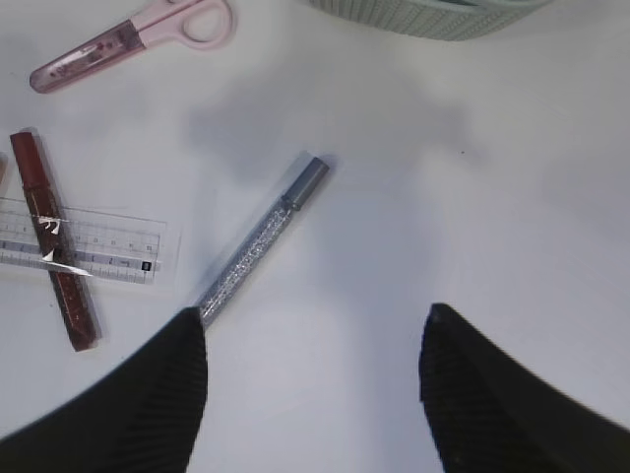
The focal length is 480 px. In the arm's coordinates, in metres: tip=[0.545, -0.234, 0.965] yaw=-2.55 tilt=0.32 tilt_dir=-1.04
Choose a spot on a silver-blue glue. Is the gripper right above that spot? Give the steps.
Silver-blue glue: at (261, 237)
Where the gripper would land: (300, 231)
Gap right in the picture ≈ -0.023 m
Gap up in the picture ≈ -0.002 m
Picture right, in the arm's axes = (cos(yaw), sin(yaw)) = (cos(-2.55), sin(-2.55)) = (-0.830, -0.558)
Picture up, in the arm's axes = (-sin(yaw), cos(yaw)) = (0.558, -0.830)
Move = gap right × picture right + gap up × picture up = -0.023 × (-0.830, -0.558) + (-0.002) × (0.558, -0.830) = (0.018, 0.014) m
Goal = tip + move = (0.545, -0.234) + (0.018, 0.014) = (0.563, -0.220) m
Distance to move = √(0.018² + 0.014²) = 0.023 m
Lined up (within 0.02 m)? 0.023 ≥ 0.02, so no
